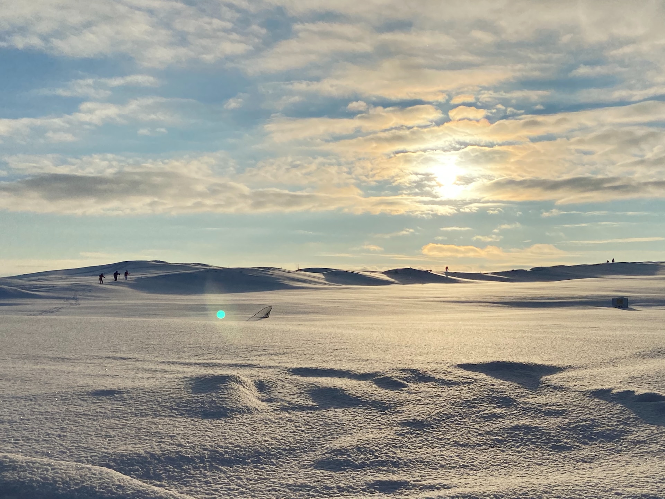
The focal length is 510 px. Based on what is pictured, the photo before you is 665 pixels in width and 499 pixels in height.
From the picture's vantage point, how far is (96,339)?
8641 mm

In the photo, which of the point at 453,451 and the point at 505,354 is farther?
the point at 505,354

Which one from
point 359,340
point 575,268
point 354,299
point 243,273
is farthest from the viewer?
point 575,268

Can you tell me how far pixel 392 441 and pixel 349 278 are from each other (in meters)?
40.7

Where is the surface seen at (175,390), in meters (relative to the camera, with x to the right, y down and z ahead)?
(-1.57, 1.41, 5.13)

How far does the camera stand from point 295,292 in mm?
28719

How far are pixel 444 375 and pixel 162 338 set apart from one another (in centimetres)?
527

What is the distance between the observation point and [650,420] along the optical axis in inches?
171

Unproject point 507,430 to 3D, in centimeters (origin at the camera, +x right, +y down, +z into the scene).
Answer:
(145, 149, 423)

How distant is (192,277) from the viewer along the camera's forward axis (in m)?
35.6

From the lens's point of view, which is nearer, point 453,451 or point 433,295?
point 453,451

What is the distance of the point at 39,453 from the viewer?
3.71 meters

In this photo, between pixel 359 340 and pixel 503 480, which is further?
pixel 359 340

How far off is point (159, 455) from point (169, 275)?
33.4m

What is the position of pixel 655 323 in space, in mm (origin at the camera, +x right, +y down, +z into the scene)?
(6479, 1475, 10281)

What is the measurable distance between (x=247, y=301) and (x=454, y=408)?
1715 cm

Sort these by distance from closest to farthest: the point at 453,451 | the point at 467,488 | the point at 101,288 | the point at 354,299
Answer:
1. the point at 467,488
2. the point at 453,451
3. the point at 354,299
4. the point at 101,288

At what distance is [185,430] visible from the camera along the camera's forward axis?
4.20 m

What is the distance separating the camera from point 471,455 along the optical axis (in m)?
3.82

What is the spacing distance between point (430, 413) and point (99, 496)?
2702mm

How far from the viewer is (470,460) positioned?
3752mm

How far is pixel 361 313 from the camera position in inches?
603

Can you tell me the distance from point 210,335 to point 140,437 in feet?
17.3
